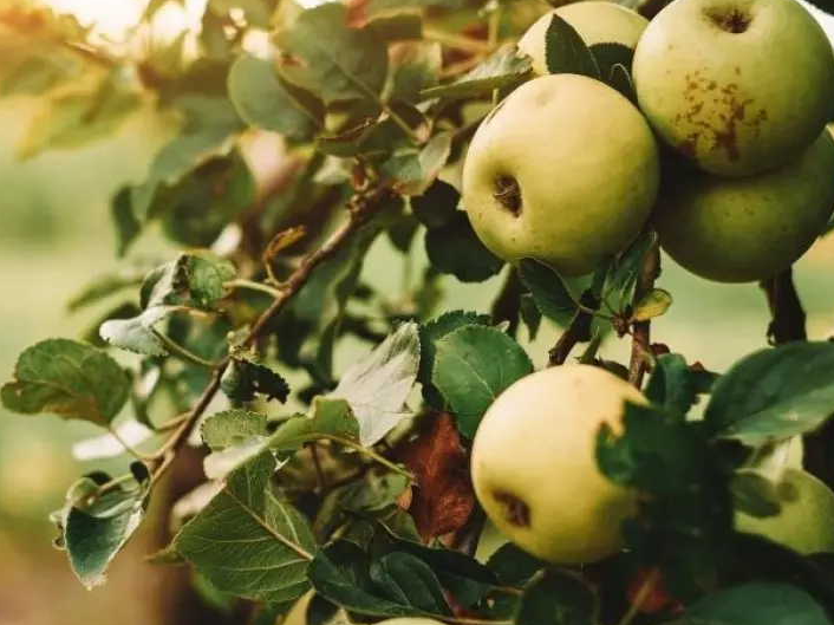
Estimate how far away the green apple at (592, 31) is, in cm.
56.5
